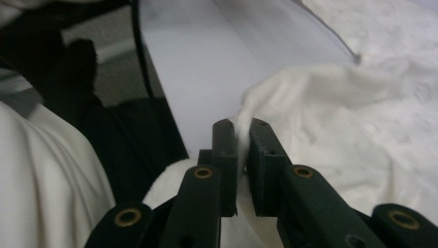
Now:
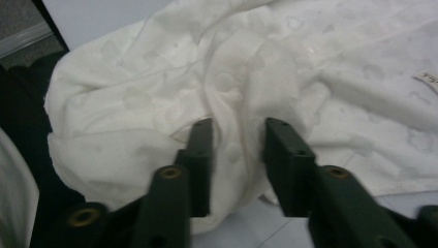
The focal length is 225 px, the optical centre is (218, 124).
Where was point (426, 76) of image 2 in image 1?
out of view
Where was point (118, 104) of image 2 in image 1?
hidden
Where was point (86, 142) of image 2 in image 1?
hidden
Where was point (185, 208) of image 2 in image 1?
on the gripper
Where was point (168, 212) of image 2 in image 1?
on the gripper
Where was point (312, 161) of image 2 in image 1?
on the gripper
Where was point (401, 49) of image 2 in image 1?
out of view
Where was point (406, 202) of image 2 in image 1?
out of view
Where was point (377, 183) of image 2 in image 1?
out of view
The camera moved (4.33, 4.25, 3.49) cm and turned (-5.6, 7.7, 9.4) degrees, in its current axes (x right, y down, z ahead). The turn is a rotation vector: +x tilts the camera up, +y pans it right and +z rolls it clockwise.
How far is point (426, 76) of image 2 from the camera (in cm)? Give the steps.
Same point in image 1: out of view, so can't triangulate
Estimated depth ~ 16.2 cm
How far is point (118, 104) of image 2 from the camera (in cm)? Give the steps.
Same point in image 1: hidden, so can't triangulate
Estimated depth ~ 12.2 cm
